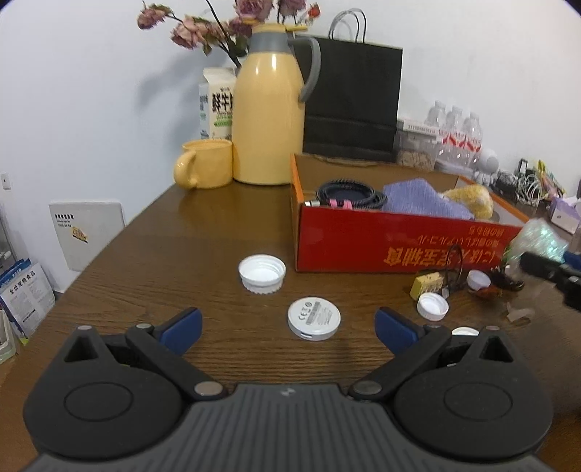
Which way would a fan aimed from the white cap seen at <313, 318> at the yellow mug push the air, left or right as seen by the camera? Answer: left
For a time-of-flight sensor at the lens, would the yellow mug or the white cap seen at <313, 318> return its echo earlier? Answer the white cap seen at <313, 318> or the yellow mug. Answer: the white cap
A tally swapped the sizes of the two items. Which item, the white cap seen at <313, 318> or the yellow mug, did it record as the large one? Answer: the white cap
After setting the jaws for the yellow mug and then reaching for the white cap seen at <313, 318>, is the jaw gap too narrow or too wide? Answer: too wide
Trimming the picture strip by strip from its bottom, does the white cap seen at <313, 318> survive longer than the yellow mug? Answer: no
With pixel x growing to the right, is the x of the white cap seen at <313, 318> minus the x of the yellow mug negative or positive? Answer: positive
